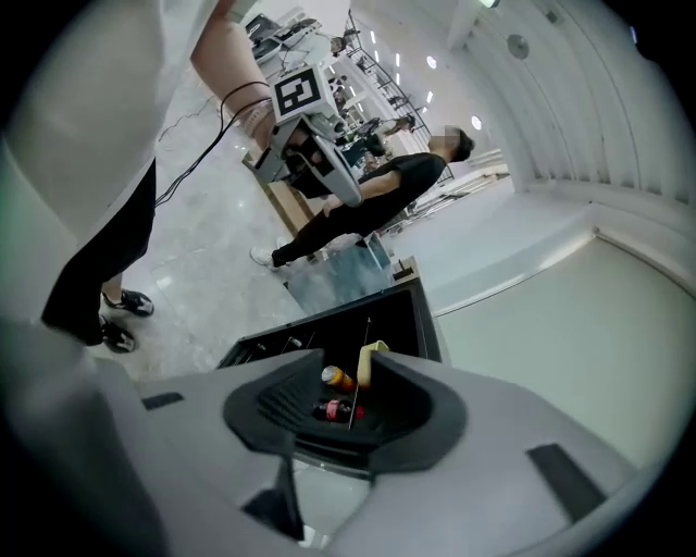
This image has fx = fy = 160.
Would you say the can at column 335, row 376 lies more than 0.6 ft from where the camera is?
yes

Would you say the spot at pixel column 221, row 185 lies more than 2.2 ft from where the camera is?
yes

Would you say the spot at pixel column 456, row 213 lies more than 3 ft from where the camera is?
yes

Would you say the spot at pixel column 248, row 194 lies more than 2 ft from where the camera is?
yes

